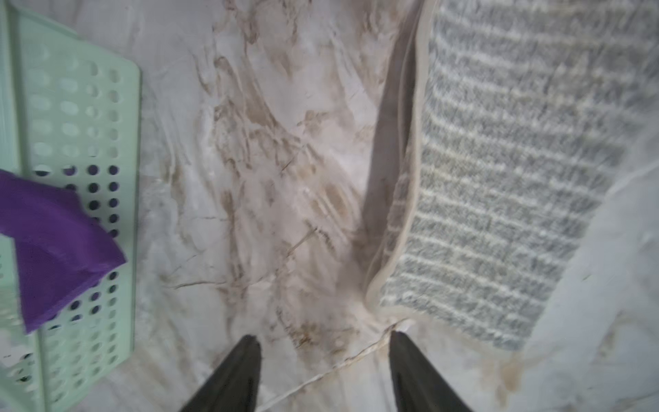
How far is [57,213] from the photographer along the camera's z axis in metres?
0.151

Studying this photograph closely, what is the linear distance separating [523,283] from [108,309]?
1.171 feet

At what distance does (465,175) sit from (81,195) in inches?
11.18

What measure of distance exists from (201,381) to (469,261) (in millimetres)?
286

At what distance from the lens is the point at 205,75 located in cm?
18.8

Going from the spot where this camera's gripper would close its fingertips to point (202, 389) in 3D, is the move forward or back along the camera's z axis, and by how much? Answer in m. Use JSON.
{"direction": "back", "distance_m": 0.030}

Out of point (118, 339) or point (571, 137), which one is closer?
point (571, 137)

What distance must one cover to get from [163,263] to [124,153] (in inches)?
4.10

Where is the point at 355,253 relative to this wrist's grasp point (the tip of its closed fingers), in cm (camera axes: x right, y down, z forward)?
(2.1, -2.1, 7.8)

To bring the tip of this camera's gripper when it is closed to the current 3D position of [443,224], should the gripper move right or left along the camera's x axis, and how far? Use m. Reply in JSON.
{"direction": "right", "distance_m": 0.077}

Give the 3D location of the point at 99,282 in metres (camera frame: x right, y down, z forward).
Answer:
(-0.213, 0.062, 0.216)

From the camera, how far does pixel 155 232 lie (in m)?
0.233

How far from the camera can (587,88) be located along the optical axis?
0.119 m

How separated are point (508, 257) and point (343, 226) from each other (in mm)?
105

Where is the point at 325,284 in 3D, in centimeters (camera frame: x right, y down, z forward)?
(0.0, 5.5, 18.5)

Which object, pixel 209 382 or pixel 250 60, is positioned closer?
pixel 209 382

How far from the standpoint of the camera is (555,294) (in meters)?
0.138

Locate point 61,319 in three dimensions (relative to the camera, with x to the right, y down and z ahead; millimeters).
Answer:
(-224, 85, 194)

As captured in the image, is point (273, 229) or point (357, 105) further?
point (273, 229)

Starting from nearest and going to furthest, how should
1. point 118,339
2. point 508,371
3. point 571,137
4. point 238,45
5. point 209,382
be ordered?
point 209,382, point 571,137, point 508,371, point 238,45, point 118,339

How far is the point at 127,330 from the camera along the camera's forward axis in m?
0.260

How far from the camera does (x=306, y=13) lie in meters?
0.157

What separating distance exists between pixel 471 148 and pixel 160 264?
11.44 inches

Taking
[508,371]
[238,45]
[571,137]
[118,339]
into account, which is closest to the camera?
[571,137]

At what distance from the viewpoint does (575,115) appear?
123mm

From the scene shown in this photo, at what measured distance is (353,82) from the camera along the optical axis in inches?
6.09

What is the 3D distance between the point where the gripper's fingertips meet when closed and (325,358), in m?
0.120
